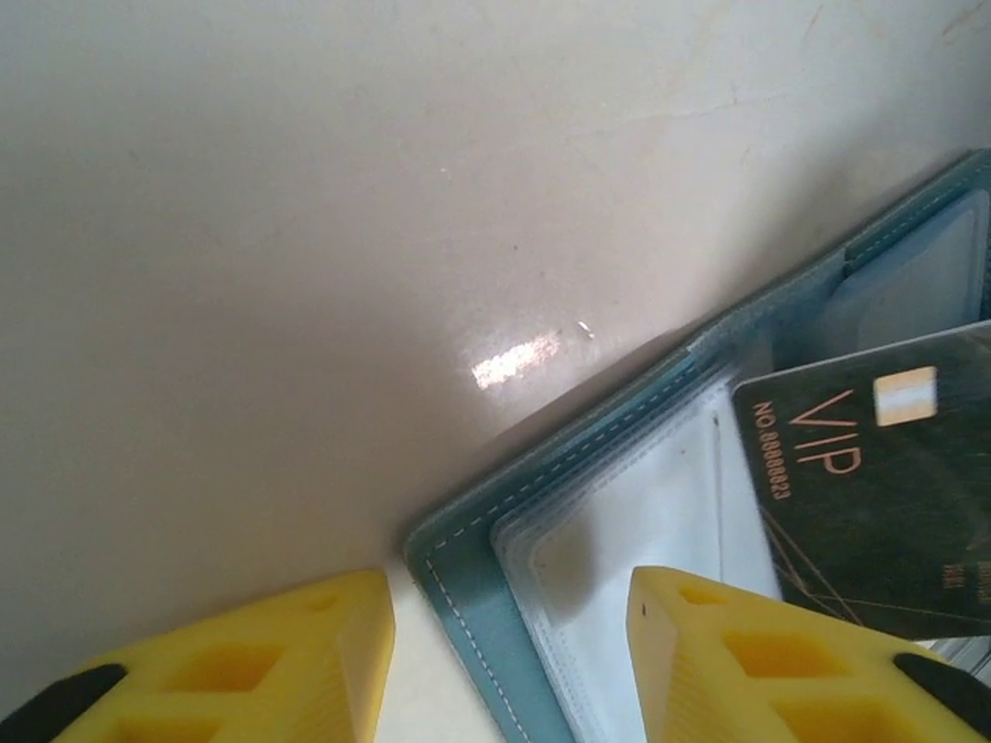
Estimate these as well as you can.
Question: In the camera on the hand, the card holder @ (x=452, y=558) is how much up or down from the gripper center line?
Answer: up: 0.6 cm

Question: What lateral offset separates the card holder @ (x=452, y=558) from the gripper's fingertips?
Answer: left: 0.8 cm

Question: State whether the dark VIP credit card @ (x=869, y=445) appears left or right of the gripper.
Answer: right

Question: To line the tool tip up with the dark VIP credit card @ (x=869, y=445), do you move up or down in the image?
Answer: up

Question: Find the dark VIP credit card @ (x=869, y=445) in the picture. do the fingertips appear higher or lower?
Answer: lower

